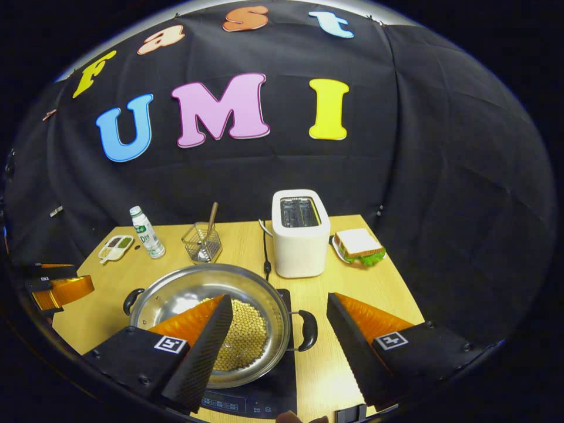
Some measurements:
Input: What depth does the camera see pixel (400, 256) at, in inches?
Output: 32.7
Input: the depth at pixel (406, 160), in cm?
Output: 71.7
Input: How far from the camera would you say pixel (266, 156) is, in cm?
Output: 72.8
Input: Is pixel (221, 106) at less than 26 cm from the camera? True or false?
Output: False.
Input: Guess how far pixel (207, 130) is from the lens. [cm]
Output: 64.3
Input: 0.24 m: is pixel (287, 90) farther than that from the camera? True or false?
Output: True.
